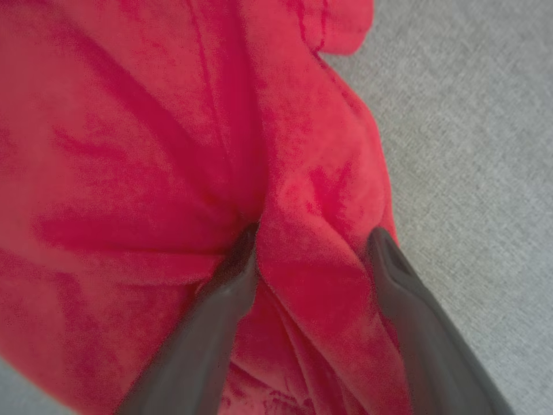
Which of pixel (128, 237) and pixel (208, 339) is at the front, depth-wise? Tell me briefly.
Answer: Pixel (208, 339).
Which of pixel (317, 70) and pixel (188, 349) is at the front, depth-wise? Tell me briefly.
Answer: Pixel (188, 349).
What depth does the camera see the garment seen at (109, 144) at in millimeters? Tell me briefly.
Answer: About 100 mm.
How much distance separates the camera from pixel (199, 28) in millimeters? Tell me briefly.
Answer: Close to 89 mm.
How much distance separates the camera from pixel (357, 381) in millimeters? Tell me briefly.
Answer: It's roughly 92 mm from the lens.
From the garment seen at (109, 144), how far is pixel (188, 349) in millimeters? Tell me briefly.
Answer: Around 73 mm, point to point.
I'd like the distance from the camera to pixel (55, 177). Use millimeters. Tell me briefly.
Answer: Around 100 mm.
